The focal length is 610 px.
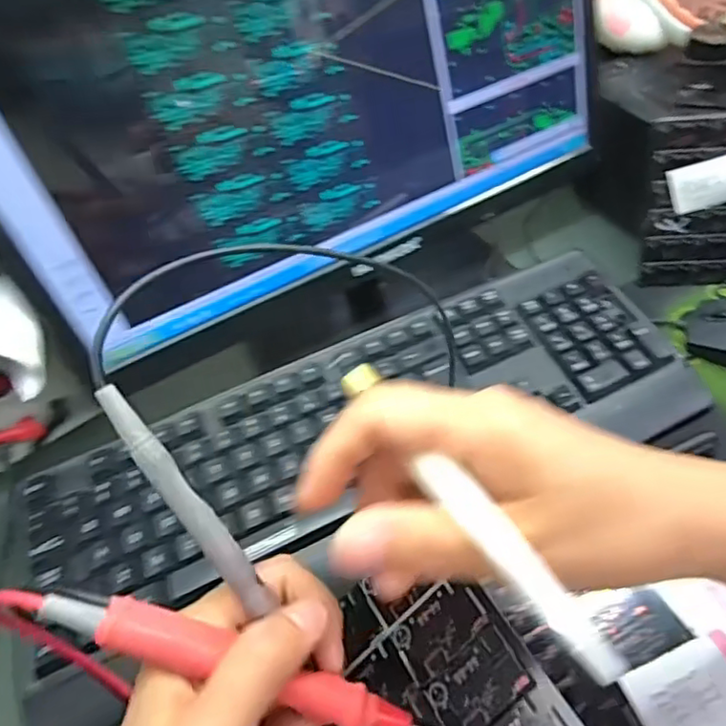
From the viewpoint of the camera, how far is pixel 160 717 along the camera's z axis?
220 mm

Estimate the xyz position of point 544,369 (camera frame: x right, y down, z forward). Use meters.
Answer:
(0.130, 0.003, 0.425)

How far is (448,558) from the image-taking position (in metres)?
0.194

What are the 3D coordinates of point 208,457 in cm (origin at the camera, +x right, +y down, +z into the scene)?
(-9.6, 5.7, 41.7)

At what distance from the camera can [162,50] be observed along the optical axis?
0.331 meters

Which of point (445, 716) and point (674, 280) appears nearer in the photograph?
point (445, 716)

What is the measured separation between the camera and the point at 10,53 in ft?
2.461

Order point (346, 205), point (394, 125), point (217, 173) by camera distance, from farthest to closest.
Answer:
point (394, 125) → point (346, 205) → point (217, 173)

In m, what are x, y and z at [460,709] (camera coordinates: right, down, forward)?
(0.039, 0.128, 0.248)

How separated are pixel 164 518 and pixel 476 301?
252mm

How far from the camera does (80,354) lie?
1.335 ft

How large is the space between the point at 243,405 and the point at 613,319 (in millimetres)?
273

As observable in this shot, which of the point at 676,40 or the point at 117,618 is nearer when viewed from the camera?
the point at 117,618

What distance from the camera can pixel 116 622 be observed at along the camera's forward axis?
0.741ft

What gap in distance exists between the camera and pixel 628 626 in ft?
1.003

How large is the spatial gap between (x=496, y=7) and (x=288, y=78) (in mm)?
158

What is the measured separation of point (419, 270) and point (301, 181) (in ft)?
0.600

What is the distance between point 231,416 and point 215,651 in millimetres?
213

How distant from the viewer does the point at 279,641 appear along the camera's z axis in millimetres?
221

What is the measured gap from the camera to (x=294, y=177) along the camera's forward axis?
0.400 meters

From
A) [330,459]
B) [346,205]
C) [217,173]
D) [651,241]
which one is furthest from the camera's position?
[651,241]

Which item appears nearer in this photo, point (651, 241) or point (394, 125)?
point (651, 241)

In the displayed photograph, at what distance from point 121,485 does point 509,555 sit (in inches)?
11.93
